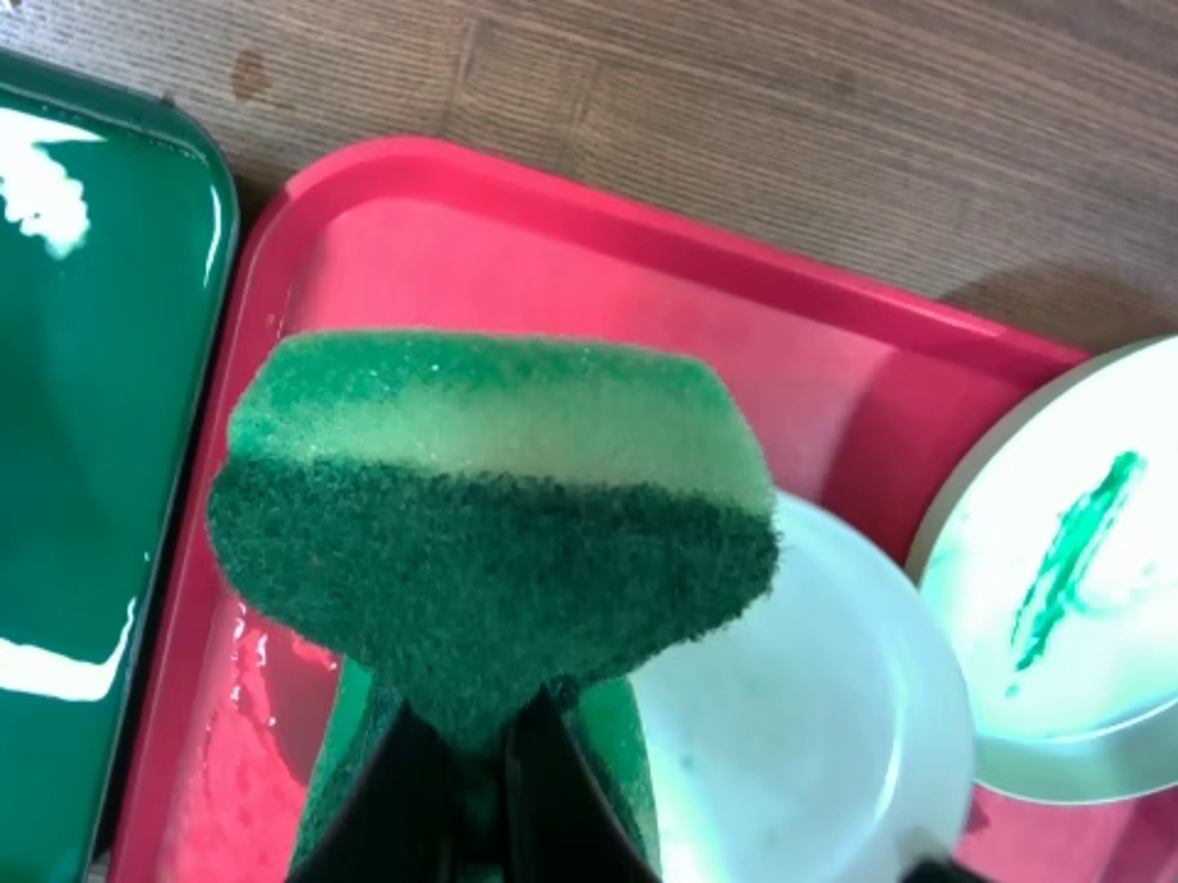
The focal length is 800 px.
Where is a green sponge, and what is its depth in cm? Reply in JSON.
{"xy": [494, 499], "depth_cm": 7.2}
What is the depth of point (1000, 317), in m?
0.267
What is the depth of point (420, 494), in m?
0.072
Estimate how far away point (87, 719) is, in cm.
25.1
